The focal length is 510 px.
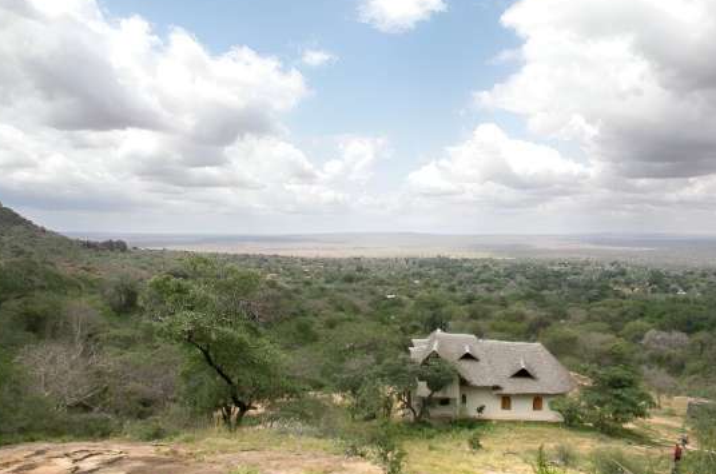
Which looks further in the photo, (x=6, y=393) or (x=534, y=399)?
(x=534, y=399)

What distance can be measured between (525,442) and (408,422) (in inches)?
275

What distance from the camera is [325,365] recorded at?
30.8 m

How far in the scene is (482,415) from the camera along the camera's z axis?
96.8 ft

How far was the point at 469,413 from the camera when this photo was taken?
29.6 m

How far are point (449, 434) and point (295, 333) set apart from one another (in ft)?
54.4

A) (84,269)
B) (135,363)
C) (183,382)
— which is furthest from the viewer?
(84,269)

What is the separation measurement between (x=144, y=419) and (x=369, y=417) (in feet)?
31.6

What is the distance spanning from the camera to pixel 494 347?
31308 millimetres

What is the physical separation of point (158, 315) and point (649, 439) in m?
24.7

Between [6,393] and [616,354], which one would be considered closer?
[6,393]

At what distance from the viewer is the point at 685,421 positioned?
28.2 m

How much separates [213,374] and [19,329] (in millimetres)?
18969

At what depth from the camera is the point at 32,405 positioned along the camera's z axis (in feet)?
57.6

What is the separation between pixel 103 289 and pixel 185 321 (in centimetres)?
3585

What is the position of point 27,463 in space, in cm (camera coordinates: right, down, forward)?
(-657, 457, 1106)

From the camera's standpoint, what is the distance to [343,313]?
52152 mm

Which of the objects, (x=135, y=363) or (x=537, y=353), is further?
(x=537, y=353)

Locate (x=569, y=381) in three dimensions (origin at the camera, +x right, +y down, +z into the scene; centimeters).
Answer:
(1303, 887, 3007)

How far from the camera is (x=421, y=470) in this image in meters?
12.1

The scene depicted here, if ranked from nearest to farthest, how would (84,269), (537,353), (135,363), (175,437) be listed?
(175,437) → (135,363) → (537,353) → (84,269)

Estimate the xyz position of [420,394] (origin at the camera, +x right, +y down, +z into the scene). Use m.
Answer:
(3.65, 9.00, 28.86)

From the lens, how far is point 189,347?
18364 millimetres
